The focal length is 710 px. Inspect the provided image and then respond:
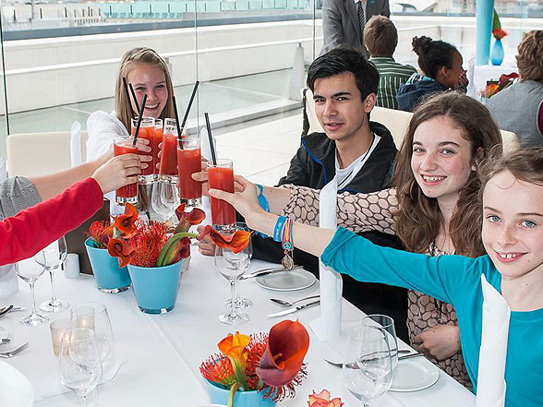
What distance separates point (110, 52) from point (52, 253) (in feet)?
11.8

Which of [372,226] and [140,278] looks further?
[372,226]

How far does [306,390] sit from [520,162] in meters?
0.66

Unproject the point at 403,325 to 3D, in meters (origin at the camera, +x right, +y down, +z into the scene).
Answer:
(0.37, 0.35, 2.08)

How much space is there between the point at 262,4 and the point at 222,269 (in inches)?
202

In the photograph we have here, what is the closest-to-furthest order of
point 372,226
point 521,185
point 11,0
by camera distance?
point 521,185 < point 372,226 < point 11,0

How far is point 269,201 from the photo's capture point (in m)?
2.29

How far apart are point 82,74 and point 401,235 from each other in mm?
3478

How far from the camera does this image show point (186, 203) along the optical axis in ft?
6.78

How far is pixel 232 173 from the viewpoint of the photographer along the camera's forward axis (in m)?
1.89

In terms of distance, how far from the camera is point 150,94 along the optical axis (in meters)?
2.80

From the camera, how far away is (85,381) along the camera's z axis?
121 cm

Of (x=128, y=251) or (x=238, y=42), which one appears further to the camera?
(x=238, y=42)

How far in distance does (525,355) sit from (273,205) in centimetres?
98

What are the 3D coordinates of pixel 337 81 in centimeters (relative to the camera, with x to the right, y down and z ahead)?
(23, -43, 255)

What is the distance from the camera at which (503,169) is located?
159cm

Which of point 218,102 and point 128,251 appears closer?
point 128,251

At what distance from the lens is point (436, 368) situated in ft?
4.96

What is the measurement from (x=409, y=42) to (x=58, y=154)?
216 inches

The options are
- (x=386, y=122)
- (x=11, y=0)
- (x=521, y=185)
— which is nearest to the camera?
(x=521, y=185)

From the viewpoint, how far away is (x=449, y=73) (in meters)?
4.04

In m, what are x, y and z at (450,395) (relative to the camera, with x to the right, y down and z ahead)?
(0.35, 0.37, 1.43)

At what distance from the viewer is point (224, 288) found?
1.92 m
